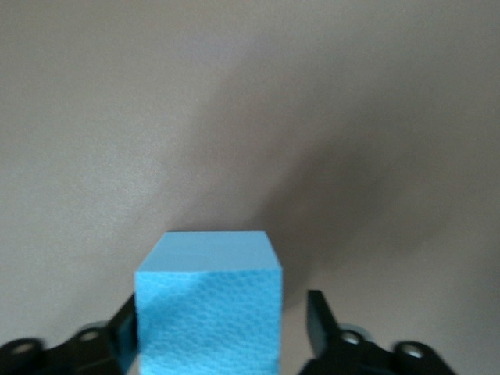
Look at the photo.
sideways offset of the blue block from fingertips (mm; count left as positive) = 7
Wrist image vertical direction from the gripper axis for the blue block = up
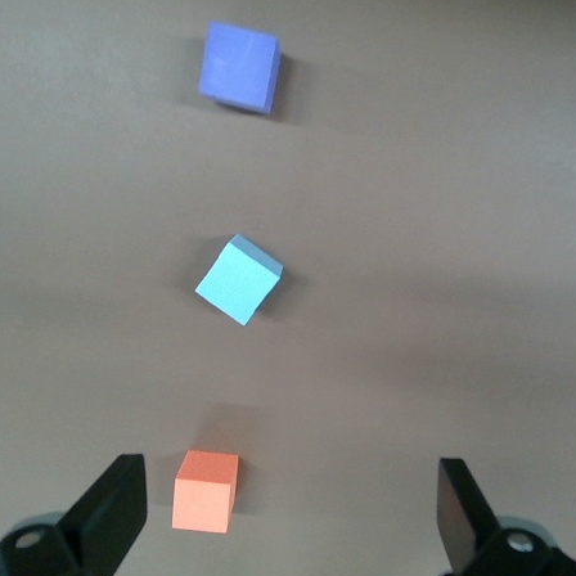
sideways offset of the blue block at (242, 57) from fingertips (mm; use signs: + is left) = 63
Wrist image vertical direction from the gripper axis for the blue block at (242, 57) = up
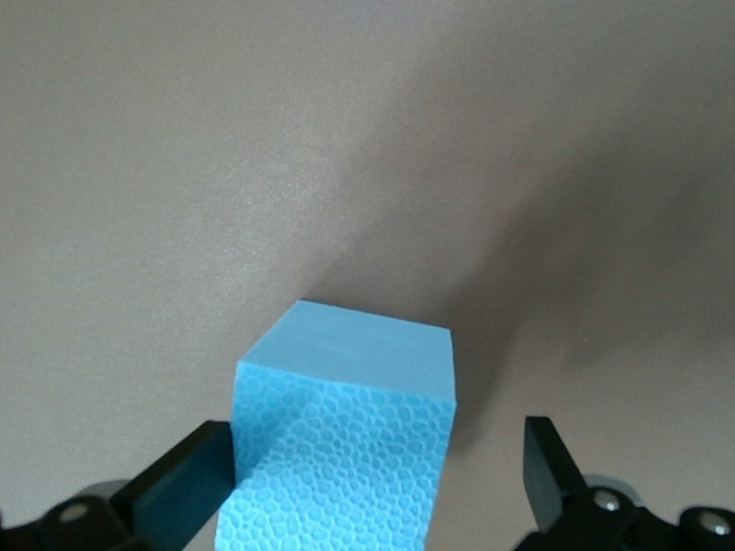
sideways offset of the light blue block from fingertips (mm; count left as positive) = 9
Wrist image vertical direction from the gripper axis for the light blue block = up
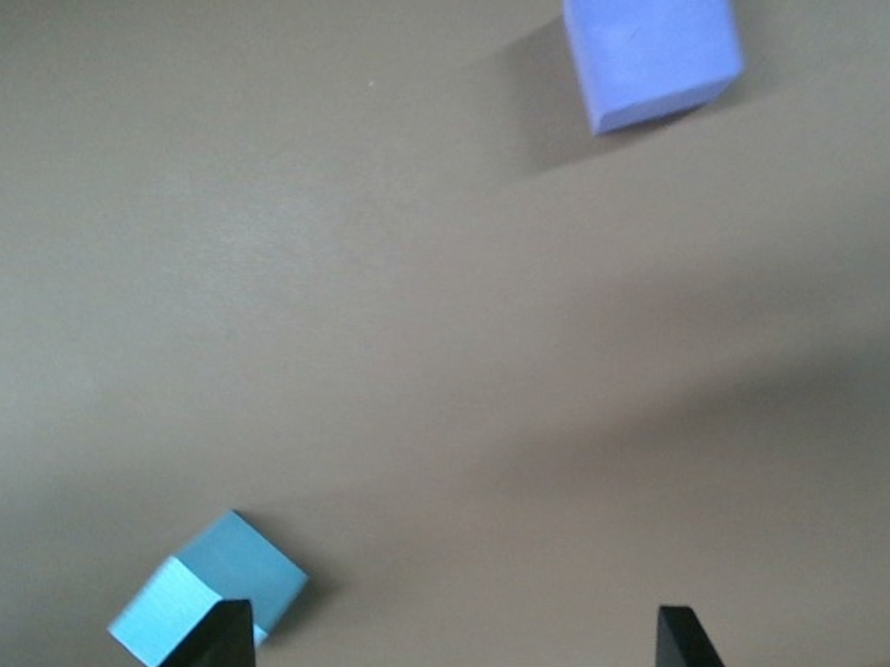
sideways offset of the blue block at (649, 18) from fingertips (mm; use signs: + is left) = -71
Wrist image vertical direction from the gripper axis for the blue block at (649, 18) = up
